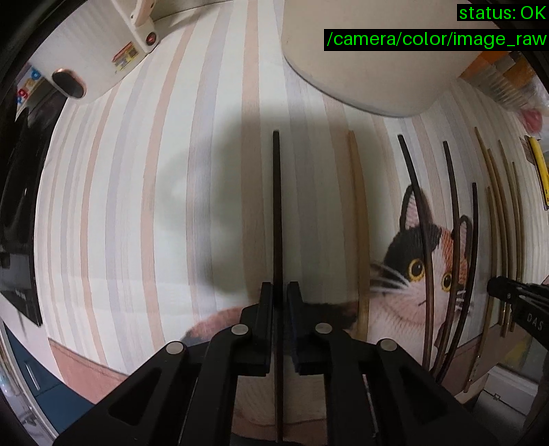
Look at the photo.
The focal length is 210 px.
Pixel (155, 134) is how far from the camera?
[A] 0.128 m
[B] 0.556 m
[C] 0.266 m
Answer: A
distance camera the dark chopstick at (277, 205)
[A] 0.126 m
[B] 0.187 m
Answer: A
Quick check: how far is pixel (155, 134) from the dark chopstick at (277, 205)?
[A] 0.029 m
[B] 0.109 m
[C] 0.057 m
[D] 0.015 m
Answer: B
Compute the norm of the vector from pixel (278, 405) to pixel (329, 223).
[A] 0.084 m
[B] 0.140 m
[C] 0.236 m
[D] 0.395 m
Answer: B
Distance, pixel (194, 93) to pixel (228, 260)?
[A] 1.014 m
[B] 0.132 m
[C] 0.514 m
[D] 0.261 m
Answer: B
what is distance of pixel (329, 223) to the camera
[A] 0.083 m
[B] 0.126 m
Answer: B
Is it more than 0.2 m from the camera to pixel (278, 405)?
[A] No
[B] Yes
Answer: A
